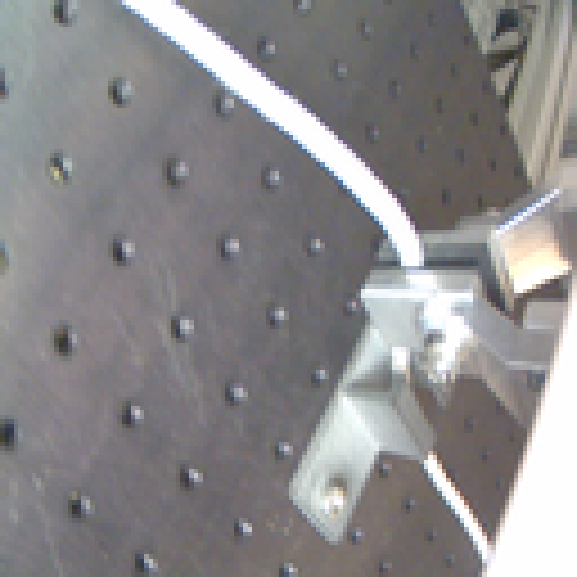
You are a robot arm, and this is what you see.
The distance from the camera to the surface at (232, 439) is 15 cm.
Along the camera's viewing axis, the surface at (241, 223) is 15 cm out.
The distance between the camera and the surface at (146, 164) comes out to 13 cm.
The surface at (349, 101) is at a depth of 18 cm.
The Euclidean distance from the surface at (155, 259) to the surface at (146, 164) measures 2 cm.
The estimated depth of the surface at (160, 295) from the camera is 13 cm.
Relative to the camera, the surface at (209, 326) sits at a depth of 14 cm.
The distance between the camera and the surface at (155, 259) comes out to 13 cm.
